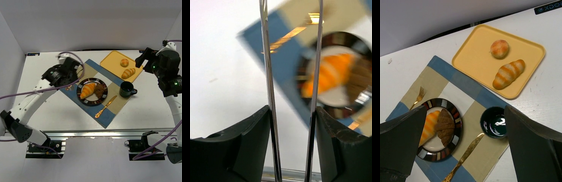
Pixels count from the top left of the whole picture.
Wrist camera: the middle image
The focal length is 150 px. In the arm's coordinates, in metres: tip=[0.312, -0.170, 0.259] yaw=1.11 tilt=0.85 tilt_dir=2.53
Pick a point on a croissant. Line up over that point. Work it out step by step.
Croissant: pixel (329, 74)
Going straight down, the gripper lands at: (281, 94)
Gap right in the picture ≈ 0.110 m
Gap up in the picture ≈ 0.050 m
Picture right, in the arm's axes = (cos(yaw), sin(yaw)) = (cos(1.11), sin(1.11)) = (0.445, 0.896)
Picture up, in the arm's axes = (-sin(yaw), cos(yaw)) = (-0.896, 0.445)
Move = gap right * picture right + gap up * picture up = 0.110 * (0.445, 0.896) + 0.050 * (-0.896, 0.445) = (0.004, 0.121) m
Goal = tip + move = (0.312, -0.170) + (0.004, 0.121) = (0.316, -0.049) m
Length of the move = sqrt(0.004^2 + 0.121^2) = 0.121 m
Lined up to begin with (within 0.02 m)? 0.121 >= 0.02, so no
